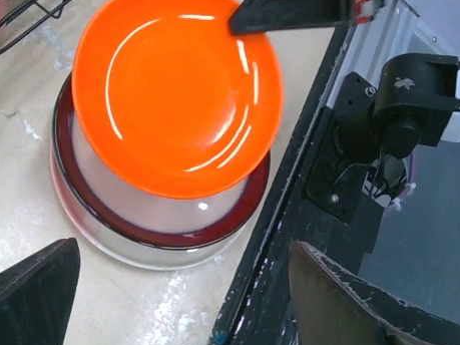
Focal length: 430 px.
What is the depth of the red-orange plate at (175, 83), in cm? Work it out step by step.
Real size ~ 14.5 cm
Edges: (106, 5), (248, 174)
Size in pixels = sqrt((248 - 106)**2 + (174 - 5)**2) = 221 px
Depth = focal length * real size / size in pixels = 430 * 14.5 / 221 = 28.2 cm
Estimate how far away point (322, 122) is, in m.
0.527
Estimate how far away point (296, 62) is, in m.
0.544
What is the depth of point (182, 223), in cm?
37.5
